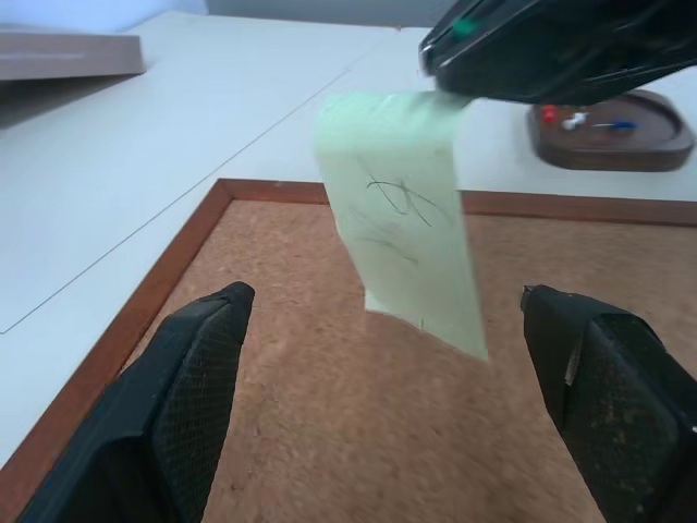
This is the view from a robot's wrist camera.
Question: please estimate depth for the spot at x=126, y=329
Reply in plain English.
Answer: Depth: 18.7cm.

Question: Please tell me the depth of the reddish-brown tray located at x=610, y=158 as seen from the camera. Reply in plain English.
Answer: Approximately 26.1cm.

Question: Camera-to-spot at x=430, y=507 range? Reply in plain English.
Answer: Roughly 12.7cm from the viewpoint.

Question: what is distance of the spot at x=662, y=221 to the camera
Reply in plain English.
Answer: Estimated at 20.7cm.

